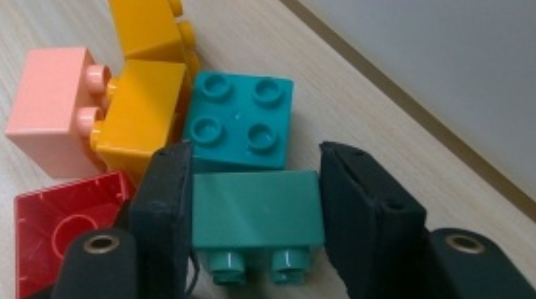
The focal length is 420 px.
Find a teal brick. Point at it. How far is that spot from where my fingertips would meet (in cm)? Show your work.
Where the fingertips would meet: at (253, 171), depth ≈ 11.2 cm
Teal brick: at (241, 121), depth ≈ 12.6 cm
Forward = object depth - fingertip depth = 12.6 - 11.2 = 1.4 cm
Right of the fingertips ≈ -0.3 cm
Down from the fingertips ≈ -1.4 cm
Total distance = √(forward² + right² + down²) = √(1.4² + (-0.3)² + (-1.4)²) = 2.0 cm
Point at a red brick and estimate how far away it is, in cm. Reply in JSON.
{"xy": [58, 229], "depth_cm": 11.2}
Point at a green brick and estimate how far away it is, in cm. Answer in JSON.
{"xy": [256, 211], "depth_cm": 8.6}
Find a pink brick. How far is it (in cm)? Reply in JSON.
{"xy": [54, 110], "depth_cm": 11.9}
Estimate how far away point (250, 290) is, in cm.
12.1
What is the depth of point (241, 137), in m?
0.123
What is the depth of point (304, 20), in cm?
16.9
